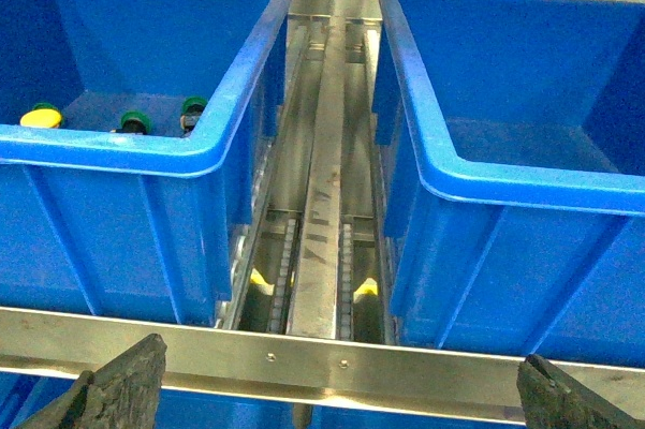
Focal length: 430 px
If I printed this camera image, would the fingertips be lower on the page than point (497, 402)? no
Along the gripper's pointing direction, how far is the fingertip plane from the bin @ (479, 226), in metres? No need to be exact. about 0.13 metres
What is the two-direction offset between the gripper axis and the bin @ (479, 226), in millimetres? 89 millimetres right and 30 millimetres down
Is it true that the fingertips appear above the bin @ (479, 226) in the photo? no
